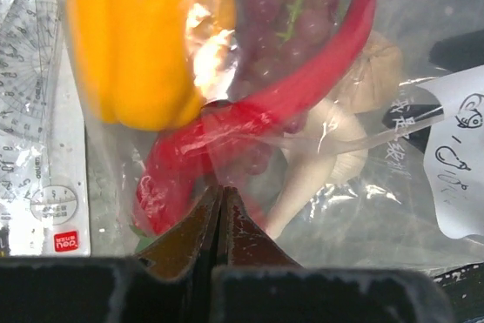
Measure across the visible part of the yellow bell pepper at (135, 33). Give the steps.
True span: about 6.5 cm
Opposite edges: (70, 33), (229, 33)
Span in pixels = 229 - 70 = 159 px
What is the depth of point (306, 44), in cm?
18.7
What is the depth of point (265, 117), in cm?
16.9
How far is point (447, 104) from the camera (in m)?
0.179
